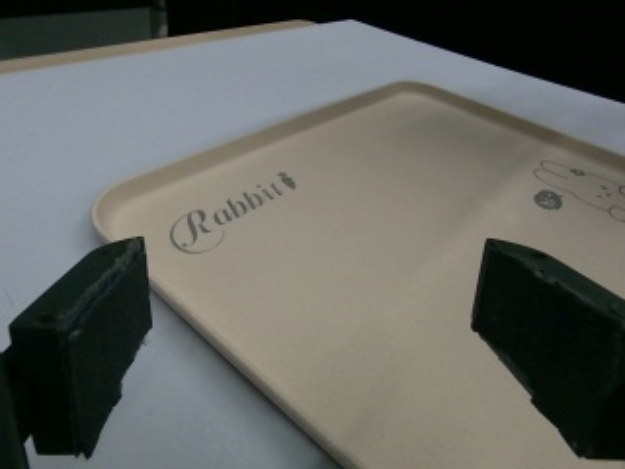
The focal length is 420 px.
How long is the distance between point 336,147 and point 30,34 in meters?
2.076

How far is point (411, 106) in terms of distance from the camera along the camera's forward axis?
430mm

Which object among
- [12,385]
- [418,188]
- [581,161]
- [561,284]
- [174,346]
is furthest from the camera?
[581,161]

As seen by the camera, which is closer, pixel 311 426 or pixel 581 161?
pixel 311 426

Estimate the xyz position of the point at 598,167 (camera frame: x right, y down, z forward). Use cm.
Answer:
(24.3, -5.8, 38.3)

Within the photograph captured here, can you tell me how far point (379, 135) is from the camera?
1.196 ft

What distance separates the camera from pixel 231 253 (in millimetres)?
223

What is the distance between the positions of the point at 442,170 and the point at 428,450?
224mm

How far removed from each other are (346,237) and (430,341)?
77 millimetres

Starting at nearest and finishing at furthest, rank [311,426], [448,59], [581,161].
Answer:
[311,426], [581,161], [448,59]

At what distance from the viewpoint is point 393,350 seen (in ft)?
0.630

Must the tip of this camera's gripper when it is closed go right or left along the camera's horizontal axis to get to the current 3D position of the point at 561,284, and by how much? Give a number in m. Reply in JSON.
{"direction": "right", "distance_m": 0.045}

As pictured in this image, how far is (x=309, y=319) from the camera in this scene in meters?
0.197

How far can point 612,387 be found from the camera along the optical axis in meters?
0.072

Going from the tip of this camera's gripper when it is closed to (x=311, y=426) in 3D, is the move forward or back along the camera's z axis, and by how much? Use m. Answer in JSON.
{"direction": "forward", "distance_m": 0.038}

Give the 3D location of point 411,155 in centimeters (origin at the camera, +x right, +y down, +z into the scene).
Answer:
(7.8, -6.3, 34.5)

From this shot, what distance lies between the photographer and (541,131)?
16.12 inches

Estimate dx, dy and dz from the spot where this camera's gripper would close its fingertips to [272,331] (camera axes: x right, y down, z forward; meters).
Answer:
(-0.018, 0.037, 0.075)

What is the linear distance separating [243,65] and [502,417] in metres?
0.412

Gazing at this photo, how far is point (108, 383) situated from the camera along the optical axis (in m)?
0.072

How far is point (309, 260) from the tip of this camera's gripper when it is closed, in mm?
115

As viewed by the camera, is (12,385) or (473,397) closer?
(12,385)

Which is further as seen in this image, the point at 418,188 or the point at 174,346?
the point at 418,188

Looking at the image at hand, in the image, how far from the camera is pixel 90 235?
217mm

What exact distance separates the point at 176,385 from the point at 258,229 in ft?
0.339

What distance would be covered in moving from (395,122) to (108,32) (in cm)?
224.9

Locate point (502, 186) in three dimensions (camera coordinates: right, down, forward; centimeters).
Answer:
(14.1, -3.6, 32.9)
